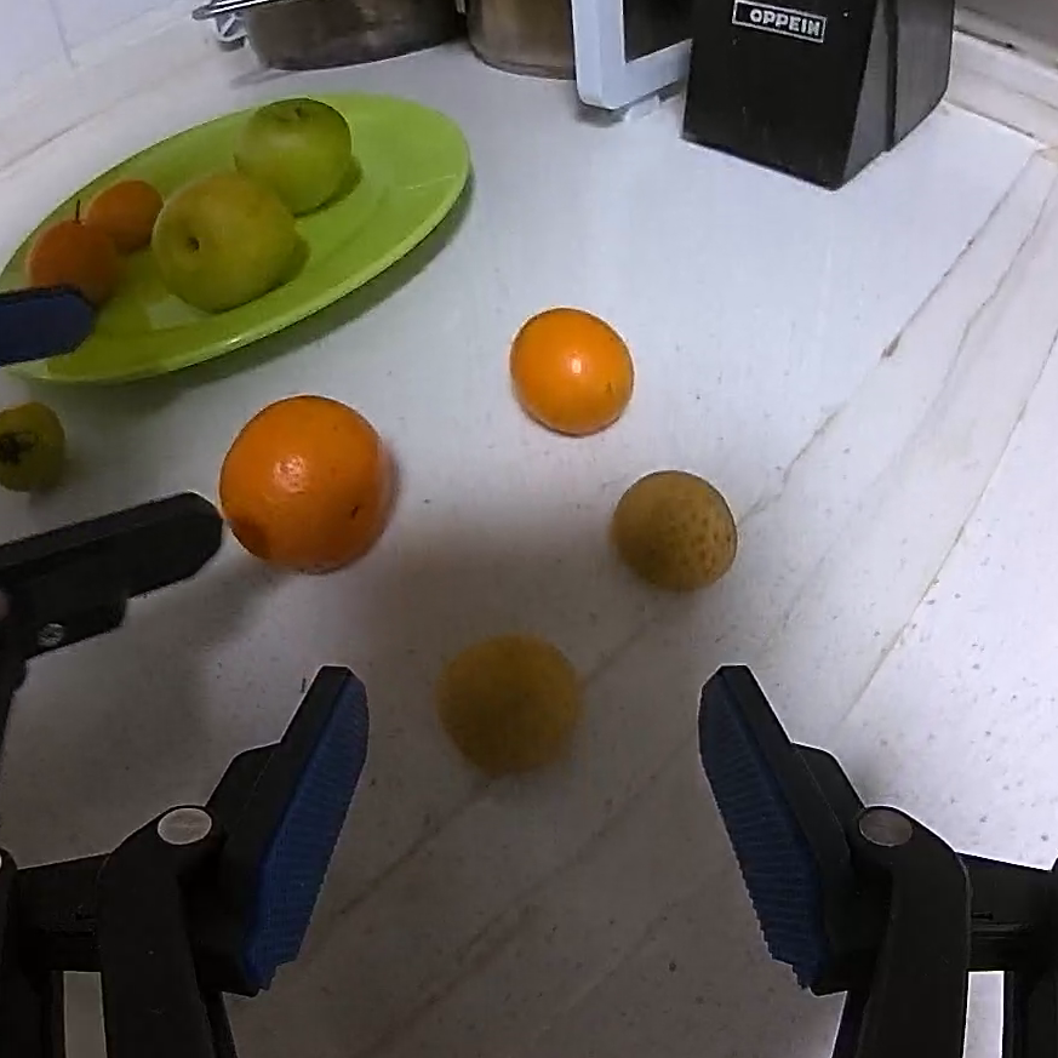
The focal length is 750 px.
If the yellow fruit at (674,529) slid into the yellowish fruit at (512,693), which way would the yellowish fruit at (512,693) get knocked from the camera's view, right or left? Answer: left
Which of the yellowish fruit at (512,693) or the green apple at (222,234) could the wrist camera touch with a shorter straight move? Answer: the yellowish fruit
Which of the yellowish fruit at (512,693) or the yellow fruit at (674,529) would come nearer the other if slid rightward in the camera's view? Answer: the yellowish fruit
